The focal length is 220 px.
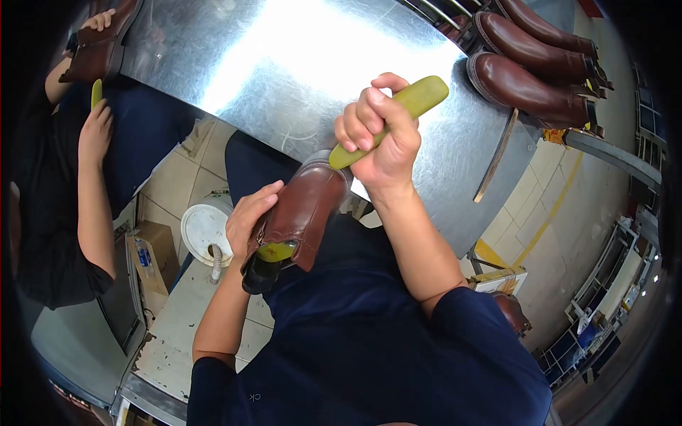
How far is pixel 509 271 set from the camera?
2.009 ft

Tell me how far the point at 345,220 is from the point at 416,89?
332 millimetres

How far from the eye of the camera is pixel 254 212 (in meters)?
0.233

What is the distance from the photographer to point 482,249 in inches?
55.46

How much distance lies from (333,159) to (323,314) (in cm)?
22.5

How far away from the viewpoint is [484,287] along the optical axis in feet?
1.891

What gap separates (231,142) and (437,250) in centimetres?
43.6

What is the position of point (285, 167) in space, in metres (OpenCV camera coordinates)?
(-0.114, -0.102, 0.405)

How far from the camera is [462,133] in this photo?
291 millimetres

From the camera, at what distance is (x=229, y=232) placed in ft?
0.848

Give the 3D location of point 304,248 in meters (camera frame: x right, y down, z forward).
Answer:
(-0.033, 0.024, 0.178)

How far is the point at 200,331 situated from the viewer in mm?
292

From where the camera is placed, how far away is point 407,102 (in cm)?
19.1

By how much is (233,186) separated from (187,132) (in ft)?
0.674

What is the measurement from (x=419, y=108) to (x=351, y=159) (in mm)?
96

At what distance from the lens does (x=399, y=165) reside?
212mm

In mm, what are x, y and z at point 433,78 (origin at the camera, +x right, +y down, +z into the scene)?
(91, -144, 174)

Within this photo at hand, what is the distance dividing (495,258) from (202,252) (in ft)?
6.386
